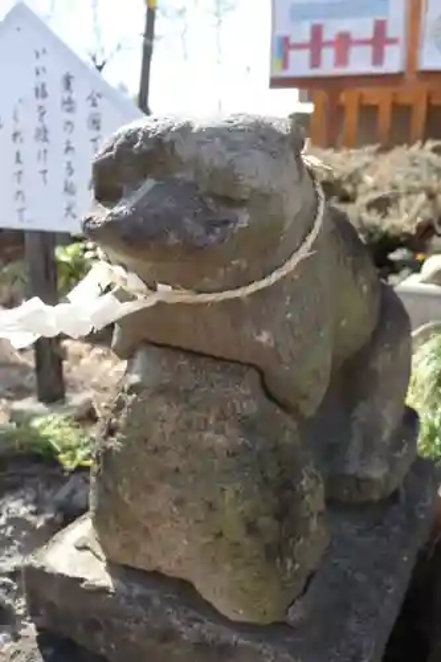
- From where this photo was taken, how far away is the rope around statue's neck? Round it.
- Approximately 1.3 metres.
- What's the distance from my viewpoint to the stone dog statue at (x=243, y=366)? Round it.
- The depth is 1.3 metres.
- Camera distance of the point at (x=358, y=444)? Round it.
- It's 1.6 metres away.
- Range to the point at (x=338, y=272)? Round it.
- Around 1.5 metres.
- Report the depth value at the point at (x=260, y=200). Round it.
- Close to 1.3 metres.
